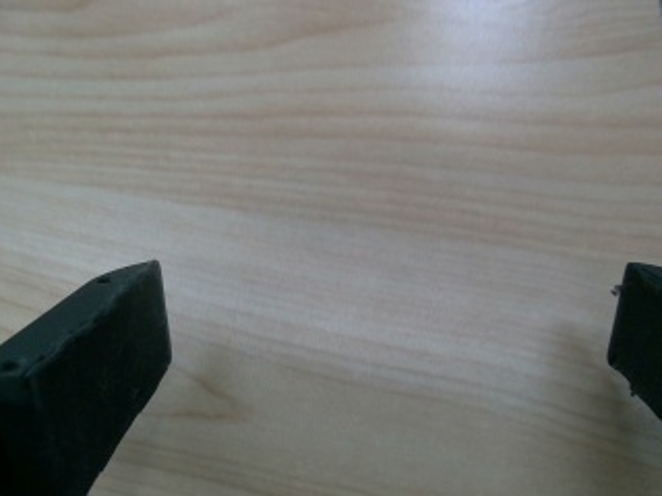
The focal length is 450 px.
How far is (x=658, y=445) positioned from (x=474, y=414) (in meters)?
0.04

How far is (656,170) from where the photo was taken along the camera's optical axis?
11.8 cm

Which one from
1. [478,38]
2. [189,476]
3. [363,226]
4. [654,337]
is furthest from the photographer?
[478,38]

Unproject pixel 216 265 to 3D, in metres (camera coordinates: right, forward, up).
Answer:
(-0.029, 0.116, -0.004)

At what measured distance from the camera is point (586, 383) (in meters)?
0.10

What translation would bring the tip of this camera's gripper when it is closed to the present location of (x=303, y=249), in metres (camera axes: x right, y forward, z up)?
(-0.021, 0.004, 0.006)

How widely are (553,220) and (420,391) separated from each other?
57mm

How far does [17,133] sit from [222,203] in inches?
2.92

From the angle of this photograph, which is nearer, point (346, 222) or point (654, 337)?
point (654, 337)

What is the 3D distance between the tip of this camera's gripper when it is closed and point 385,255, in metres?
0.005

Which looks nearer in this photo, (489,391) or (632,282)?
(632,282)

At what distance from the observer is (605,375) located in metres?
0.10

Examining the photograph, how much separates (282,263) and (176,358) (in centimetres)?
3.3

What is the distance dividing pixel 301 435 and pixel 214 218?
6.0cm

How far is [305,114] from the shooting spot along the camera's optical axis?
138 millimetres

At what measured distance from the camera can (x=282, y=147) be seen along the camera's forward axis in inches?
5.21

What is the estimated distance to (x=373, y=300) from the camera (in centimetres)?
10.8

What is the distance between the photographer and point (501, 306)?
105 mm

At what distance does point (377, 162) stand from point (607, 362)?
0.08 m

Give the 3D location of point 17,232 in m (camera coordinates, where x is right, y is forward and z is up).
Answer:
(-0.086, 0.126, 0.004)

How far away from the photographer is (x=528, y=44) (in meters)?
0.14

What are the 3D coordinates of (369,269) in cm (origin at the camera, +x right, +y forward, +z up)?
(1.0, 11.2, -0.5)

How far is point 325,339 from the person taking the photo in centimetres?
10.5

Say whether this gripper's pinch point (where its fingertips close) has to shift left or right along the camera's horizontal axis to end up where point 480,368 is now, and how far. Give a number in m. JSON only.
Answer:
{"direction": "right", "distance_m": 0.020}

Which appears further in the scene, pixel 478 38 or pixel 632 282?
pixel 478 38

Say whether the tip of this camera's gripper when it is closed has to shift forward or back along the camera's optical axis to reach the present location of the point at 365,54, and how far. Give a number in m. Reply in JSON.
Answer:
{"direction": "forward", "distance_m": 0.036}

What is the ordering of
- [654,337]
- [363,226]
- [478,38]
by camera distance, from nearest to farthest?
1. [654,337]
2. [363,226]
3. [478,38]
